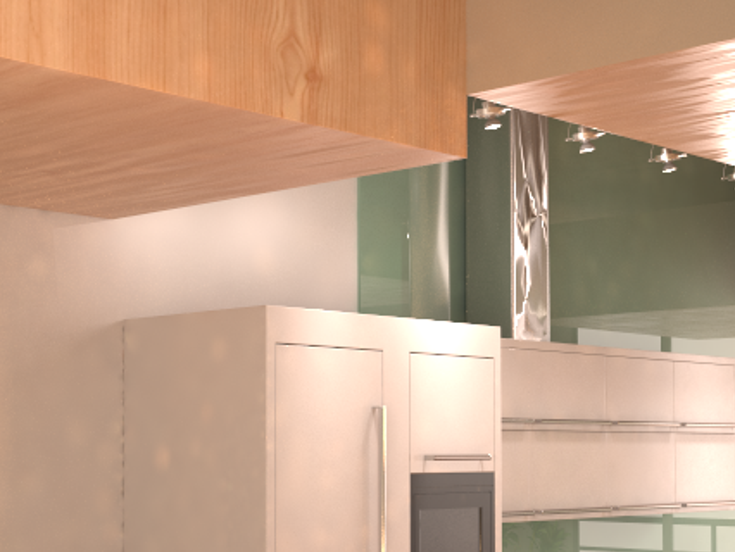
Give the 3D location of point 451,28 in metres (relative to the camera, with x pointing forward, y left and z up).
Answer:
(4.20, -0.23, 0.67)

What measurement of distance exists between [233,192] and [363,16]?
98cm

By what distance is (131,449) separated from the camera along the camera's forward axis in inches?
204

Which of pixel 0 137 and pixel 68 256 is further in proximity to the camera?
pixel 68 256

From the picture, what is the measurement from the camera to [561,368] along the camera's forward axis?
6452mm

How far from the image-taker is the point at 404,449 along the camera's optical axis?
5.20 metres

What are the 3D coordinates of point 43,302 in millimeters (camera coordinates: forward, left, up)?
(5035, 1071, -90)

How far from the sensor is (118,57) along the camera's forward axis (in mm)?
3350

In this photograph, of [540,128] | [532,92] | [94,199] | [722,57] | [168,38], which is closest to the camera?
[168,38]

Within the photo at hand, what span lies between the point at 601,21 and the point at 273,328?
148 cm

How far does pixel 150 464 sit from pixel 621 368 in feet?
8.25

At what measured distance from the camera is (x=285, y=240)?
5877 millimetres

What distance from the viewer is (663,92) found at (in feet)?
13.8

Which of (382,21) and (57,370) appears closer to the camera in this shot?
(382,21)

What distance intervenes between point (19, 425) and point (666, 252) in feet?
13.1

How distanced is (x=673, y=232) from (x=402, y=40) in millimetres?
4140

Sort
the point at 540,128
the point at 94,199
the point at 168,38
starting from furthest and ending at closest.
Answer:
the point at 540,128 → the point at 94,199 → the point at 168,38

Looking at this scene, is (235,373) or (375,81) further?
(235,373)

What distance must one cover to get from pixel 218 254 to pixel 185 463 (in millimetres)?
937

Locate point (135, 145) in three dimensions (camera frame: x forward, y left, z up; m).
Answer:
(4.02, 0.61, 0.34)

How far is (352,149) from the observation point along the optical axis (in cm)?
408

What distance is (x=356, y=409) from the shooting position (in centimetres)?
505

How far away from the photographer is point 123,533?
519cm
